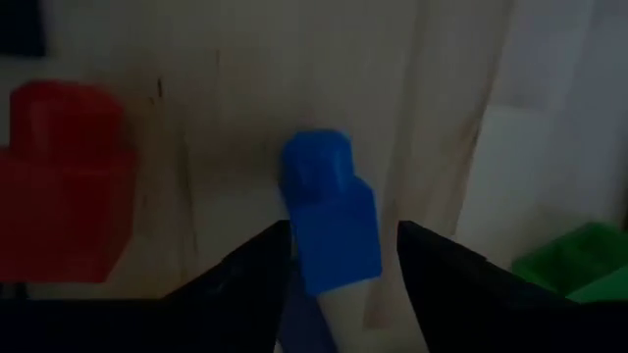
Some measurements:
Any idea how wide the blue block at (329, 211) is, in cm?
3.0 centimetres
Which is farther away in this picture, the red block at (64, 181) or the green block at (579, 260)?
the green block
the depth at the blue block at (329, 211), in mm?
112 millimetres
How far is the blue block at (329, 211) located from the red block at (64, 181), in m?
0.080 metres
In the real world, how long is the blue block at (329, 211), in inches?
2.3 inches
